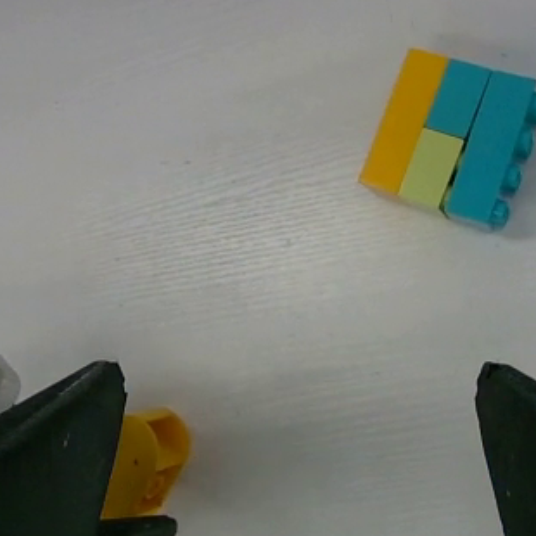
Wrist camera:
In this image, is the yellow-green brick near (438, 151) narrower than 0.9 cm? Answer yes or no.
No.
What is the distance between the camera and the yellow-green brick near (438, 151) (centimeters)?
28.9 cm.
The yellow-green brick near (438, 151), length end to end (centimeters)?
3.1 cm.
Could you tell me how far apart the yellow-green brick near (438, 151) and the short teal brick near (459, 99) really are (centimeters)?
2.4 cm.
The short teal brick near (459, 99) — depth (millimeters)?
288 mm.
